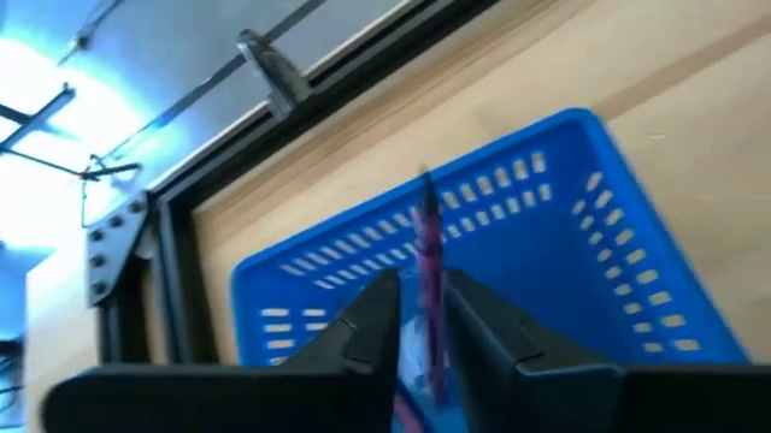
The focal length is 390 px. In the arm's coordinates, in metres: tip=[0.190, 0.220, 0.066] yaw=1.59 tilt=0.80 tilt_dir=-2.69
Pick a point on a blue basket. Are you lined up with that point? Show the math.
Blue basket: pixel (566, 217)
Spot straight below the gripper: (479, 317)
Gap right in the image ~ 0.042 m
Gap up in the image ~ 0.038 m
Image right, in the arm's axes = (cos(yaw), sin(yaw)) = (cos(1.59), sin(1.59)) = (-0.019, 1.000)
Image up, in the arm's axes = (-sin(yaw), cos(yaw)) = (-1.000, -0.019)
Move = gap right * image right + gap up * image up = 0.042 * (-0.019, 1.000) + 0.038 * (-1.000, -0.019) = (-0.039, 0.041) m
New position = tip + move = (0.190, 0.220) + (-0.039, 0.041) = (0.151, 0.261) m
Length of the move = sqrt((-0.039)**2 + 0.041**2) = 0.057 m
Lined up (within 0.02 m)? 0.057 >= 0.02, so no
